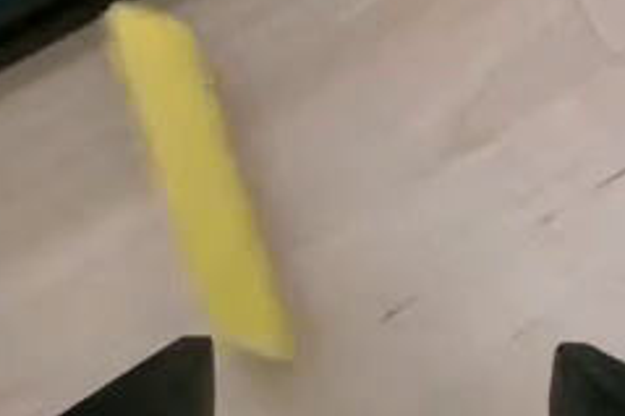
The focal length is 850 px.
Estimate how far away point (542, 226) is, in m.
0.139
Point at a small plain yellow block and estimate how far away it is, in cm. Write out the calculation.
Location: (197, 179)
Edge pixels: (138, 2), (261, 356)
Size in the image = √((261 - 138)² + (356 - 2)²) = 375 px
Real size ≈ 6.3 cm
Distance = focal length · real size / size in the image = 850 · 6.3 / 375 = 14.3 cm
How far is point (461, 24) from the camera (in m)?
0.145
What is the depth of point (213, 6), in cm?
14.7
